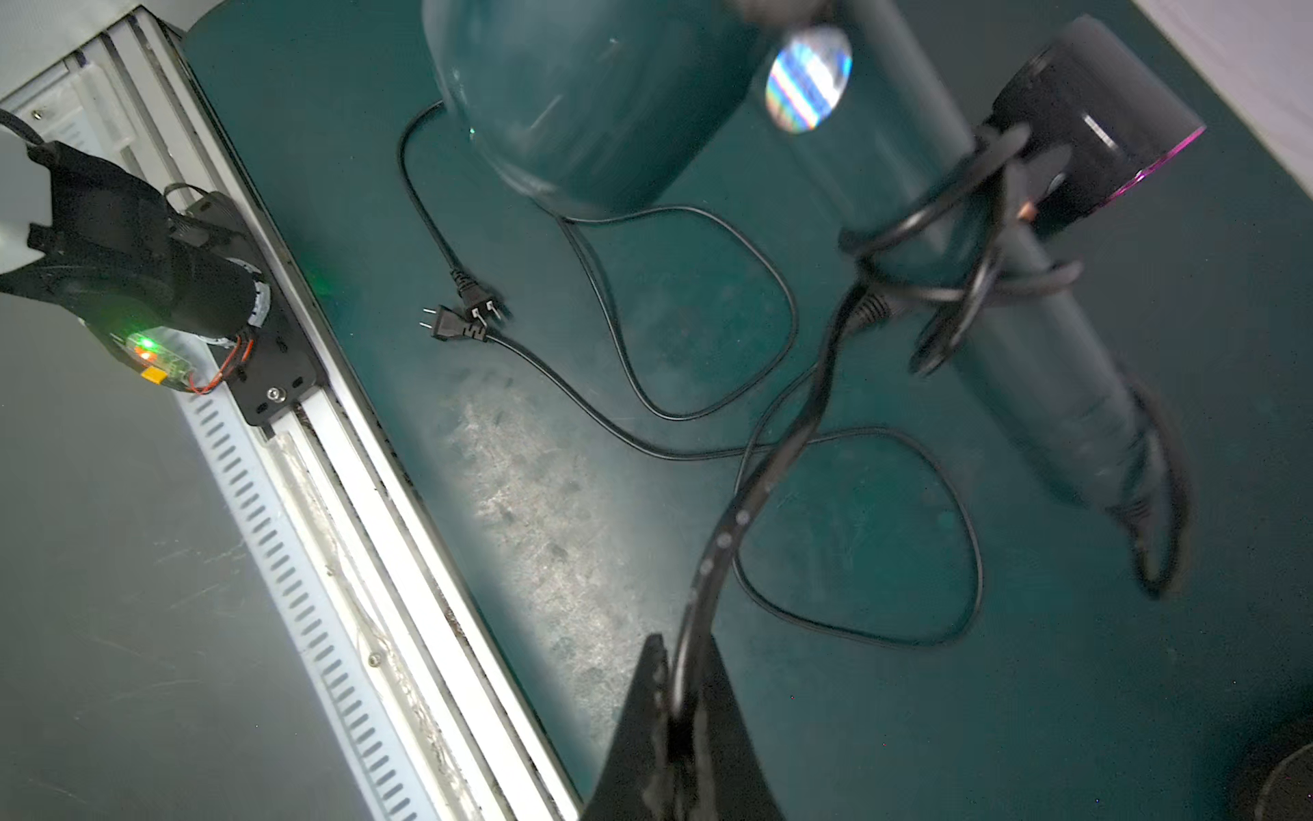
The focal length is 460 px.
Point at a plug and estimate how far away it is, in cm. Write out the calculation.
Pixel: (448, 326)
Opposite edges: (434, 320), (484, 340)
Size in the image = √((484 − 434)² + (340 − 320)²) = 54 px
Physical size ≈ 4.8 cm
Distance = focal length × physical size ÷ size in the image = 460 × 4.8 ÷ 54 = 40.9 cm
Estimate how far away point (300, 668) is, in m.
0.37
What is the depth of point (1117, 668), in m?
0.33
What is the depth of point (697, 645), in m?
0.08
